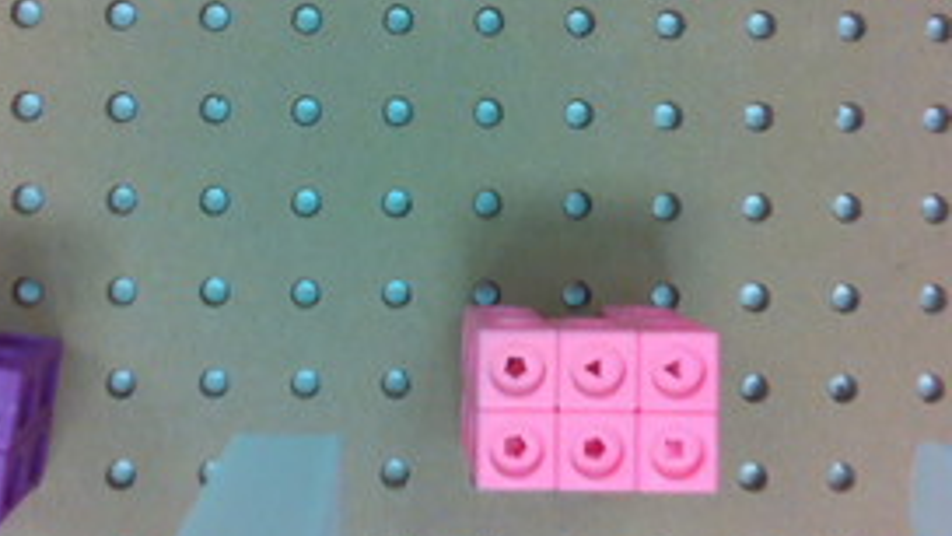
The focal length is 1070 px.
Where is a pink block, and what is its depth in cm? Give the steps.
Pixel: (677, 446)
Edges: (638, 453), (715, 453)
Size in the image = 715 - 638 = 77 px
Real size ≈ 1.8 cm
Depth = focal length * real size / size in the image = 1070 * 1.8 / 77 = 25.0 cm
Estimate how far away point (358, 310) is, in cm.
28.3
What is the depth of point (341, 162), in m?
0.28
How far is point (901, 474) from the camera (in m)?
0.29
